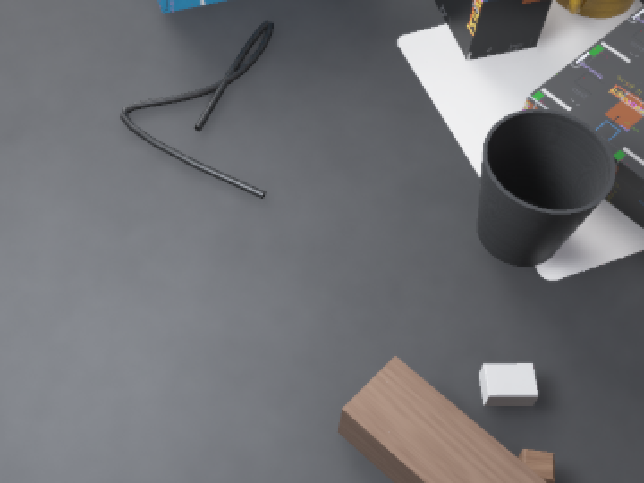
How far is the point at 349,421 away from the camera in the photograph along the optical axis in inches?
22.32

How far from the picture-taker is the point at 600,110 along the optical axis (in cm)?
70.0

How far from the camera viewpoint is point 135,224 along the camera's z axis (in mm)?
671

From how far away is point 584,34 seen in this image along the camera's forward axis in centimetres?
80.6

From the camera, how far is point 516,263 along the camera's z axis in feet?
2.192
